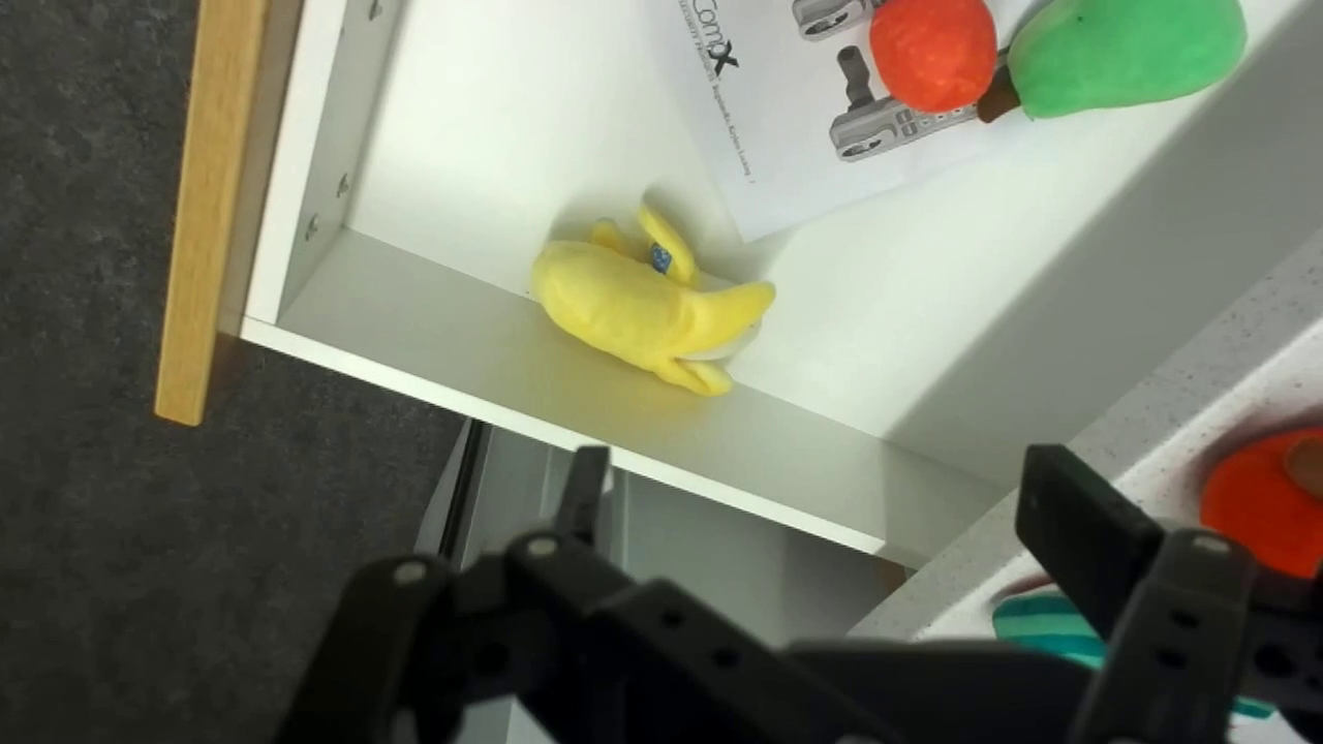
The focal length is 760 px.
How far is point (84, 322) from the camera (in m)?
1.37
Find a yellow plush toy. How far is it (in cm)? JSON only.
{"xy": [632, 306], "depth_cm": 38.3}
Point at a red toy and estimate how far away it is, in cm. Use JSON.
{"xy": [930, 34], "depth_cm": 31.3}
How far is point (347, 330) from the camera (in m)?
0.36
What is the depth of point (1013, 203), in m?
0.39
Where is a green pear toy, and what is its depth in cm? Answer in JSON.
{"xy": [1104, 53], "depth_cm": 29.9}
